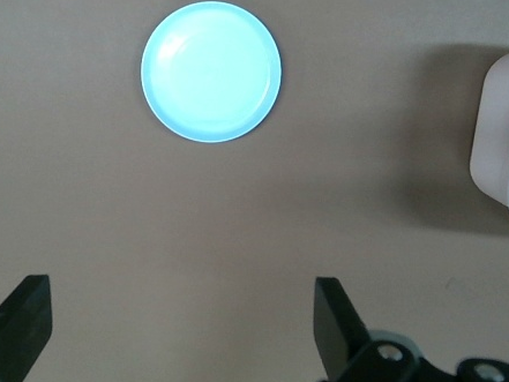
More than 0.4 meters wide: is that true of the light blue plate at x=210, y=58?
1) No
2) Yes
1)
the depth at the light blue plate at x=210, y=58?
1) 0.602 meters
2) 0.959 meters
1)
